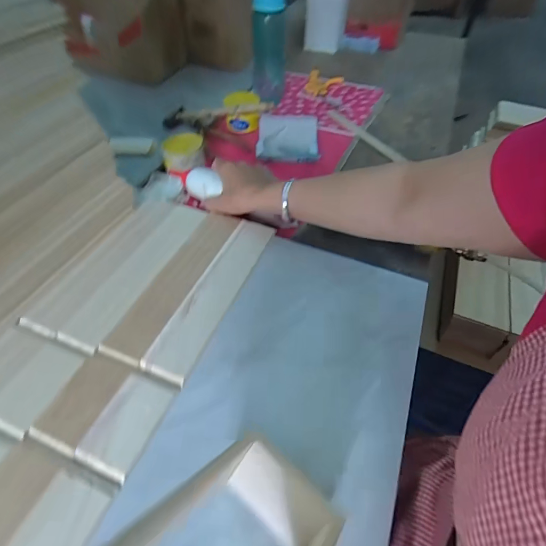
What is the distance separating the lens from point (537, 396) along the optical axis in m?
0.172

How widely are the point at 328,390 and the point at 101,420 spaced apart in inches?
9.58

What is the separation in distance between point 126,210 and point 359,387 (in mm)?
424

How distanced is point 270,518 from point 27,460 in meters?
0.233

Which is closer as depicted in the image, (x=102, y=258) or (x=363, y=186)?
(x=363, y=186)

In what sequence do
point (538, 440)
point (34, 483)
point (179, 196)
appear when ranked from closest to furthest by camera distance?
point (538, 440) → point (34, 483) → point (179, 196)

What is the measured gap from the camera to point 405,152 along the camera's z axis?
727mm

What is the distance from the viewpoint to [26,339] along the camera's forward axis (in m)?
0.405

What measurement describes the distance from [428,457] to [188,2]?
3.594ft

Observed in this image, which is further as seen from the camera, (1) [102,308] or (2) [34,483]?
(1) [102,308]

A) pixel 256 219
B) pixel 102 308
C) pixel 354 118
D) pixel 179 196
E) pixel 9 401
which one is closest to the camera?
pixel 9 401

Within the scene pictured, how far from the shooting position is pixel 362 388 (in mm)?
392

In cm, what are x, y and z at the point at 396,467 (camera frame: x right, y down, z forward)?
(12.6, 19.8, 34.6)

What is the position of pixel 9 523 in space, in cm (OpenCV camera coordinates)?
(-22.0, 21.0, 28.5)

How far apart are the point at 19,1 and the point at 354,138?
0.603m

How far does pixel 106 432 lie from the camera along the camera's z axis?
0.336 metres

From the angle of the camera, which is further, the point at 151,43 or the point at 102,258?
the point at 151,43

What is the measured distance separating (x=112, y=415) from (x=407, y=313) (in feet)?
1.192

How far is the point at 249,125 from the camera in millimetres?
771

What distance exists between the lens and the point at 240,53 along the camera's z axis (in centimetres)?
106.0

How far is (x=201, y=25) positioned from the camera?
0.938 meters

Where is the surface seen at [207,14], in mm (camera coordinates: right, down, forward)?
(-177, -696, 915)

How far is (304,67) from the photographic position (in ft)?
3.700
